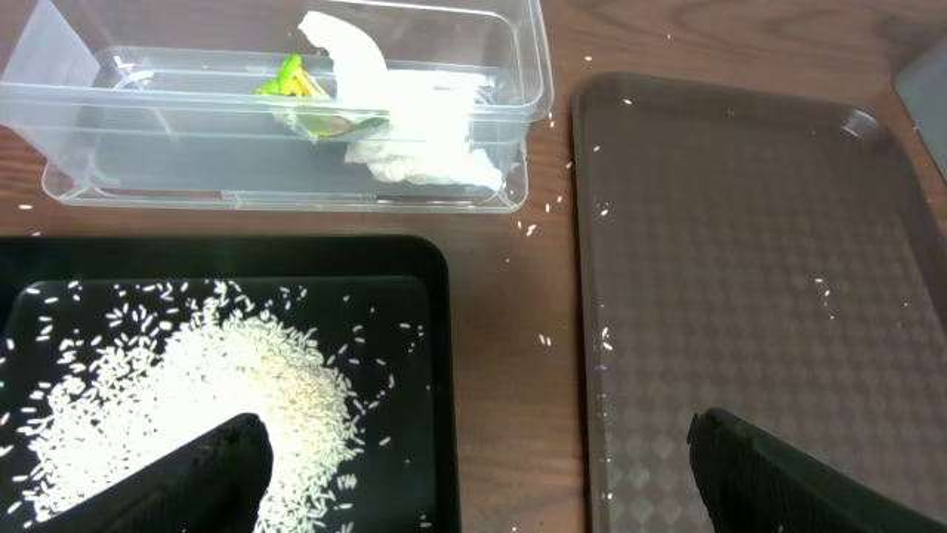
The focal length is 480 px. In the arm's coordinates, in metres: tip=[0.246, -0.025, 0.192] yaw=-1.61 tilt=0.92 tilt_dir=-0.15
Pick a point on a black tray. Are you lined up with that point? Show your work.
Black tray: pixel (373, 279)
Where the gripper would land if lowered straight down: (425, 479)
Gap right in the picture: about -0.041 m
Gap up in the picture: about 0.122 m
Picture right, in the arm's axes = (cos(yaw), sin(yaw)) = (cos(-1.61), sin(-1.61)) = (-0.039, -0.999)
Picture up, in the arm's axes = (-sin(yaw), cos(yaw)) = (0.999, -0.039)
Move = gap right * picture right + gap up * picture up = -0.041 * (-0.039, -0.999) + 0.122 * (0.999, -0.039) = (0.123, 0.036) m
Target = tip + move = (0.246, -0.025) + (0.123, 0.036) = (0.369, 0.011) m
Length of the move = sqrt(0.123^2 + 0.036^2) = 0.128 m
Lined up (within 0.02 m)? 0.128 >= 0.02, so no
